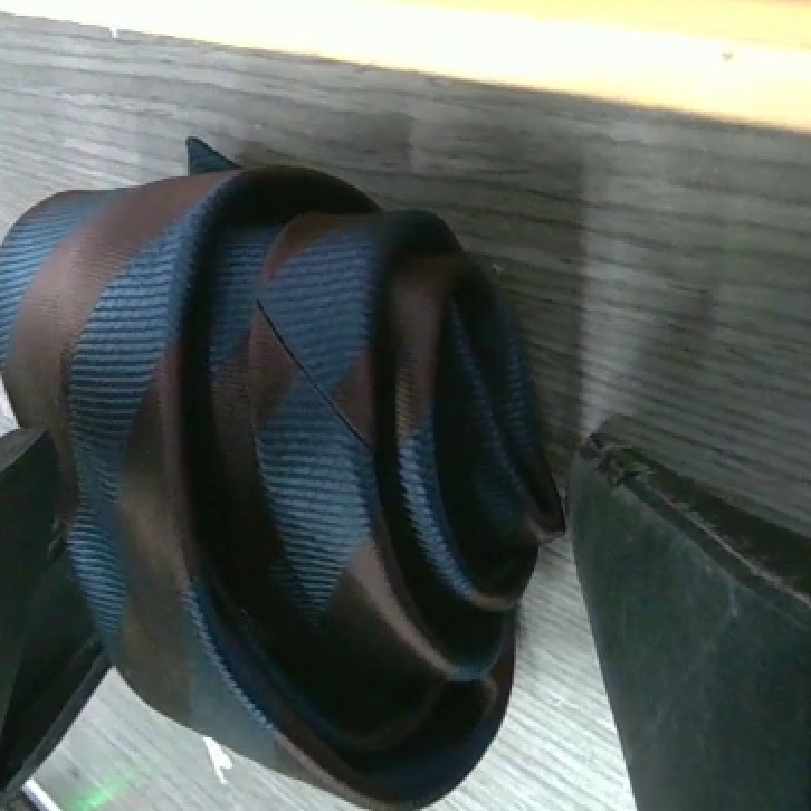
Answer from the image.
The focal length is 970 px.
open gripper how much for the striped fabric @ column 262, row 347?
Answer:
7.6 cm
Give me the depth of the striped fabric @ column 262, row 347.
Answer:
12.9 cm
